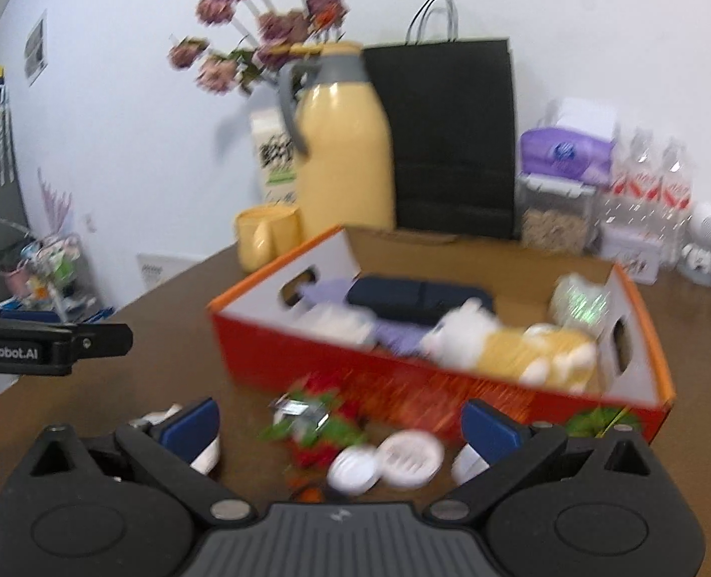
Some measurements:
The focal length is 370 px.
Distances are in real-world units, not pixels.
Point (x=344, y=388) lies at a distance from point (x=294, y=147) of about 0.33 meters.
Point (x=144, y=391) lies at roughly 0.30 meters from the camera.
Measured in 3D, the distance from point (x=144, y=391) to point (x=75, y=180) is 1.54 meters.
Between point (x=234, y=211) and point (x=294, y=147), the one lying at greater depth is point (x=234, y=211).
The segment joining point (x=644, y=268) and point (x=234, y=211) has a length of 0.90 meters.
